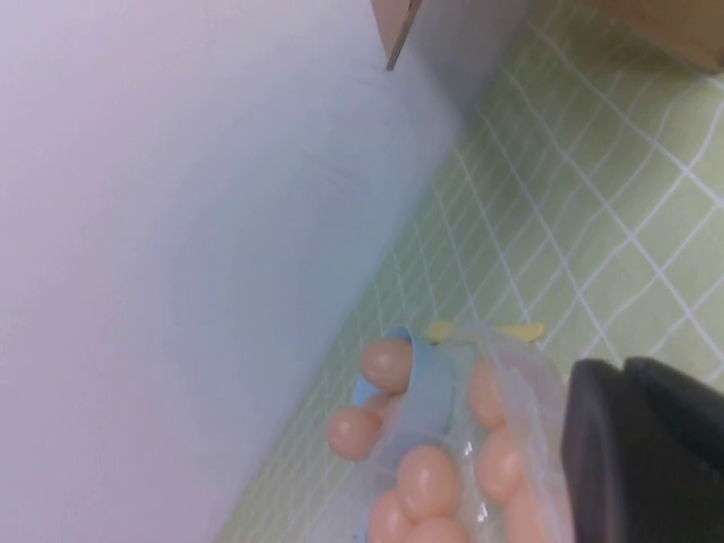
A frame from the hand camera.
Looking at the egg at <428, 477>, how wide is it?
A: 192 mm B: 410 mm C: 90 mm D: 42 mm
D
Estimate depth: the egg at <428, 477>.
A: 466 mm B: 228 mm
A
